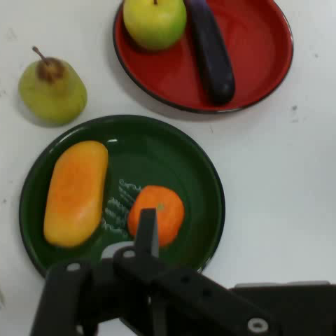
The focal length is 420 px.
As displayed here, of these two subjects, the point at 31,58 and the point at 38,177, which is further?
the point at 31,58

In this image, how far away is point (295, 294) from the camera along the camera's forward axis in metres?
0.11

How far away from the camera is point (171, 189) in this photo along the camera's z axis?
499mm

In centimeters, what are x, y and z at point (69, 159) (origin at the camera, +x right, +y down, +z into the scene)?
(-10.6, -0.9, 45.8)

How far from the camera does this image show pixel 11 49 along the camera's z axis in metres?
0.58

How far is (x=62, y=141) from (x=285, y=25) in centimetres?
34.4

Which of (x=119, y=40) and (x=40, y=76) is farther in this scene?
(x=119, y=40)

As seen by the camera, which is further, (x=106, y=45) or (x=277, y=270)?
(x=106, y=45)

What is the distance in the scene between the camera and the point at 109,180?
0.50 meters

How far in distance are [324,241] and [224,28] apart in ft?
1.07

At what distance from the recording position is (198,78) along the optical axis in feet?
1.87

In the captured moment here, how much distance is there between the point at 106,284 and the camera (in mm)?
130

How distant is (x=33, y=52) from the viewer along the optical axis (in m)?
0.58

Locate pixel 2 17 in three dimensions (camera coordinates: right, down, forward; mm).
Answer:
(-228, -208, 597)

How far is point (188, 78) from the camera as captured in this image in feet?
1.88

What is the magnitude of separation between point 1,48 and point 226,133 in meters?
0.32

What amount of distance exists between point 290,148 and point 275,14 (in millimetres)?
194
